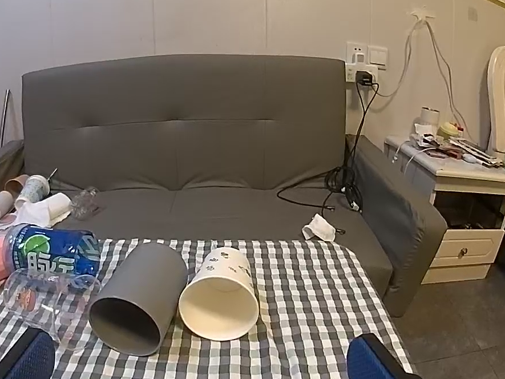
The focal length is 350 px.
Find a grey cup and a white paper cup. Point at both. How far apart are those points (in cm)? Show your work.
Grey cup: pixel (156, 271), depth ≈ 31.5 cm
White paper cup: pixel (219, 307), depth ≈ 31.5 cm
Difference in the image plane ≈ 6.6 cm
Depth difference = 31.5 − 31.5 = 0.0 cm
Distance = √(difference in the image plane² + depth difference²) = √(6.6² + 0.0²) = 6.6 cm
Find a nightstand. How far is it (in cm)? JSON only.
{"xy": [460, 258], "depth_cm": 103.8}
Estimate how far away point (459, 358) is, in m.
0.783
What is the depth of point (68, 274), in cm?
35.1
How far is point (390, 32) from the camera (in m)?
0.999
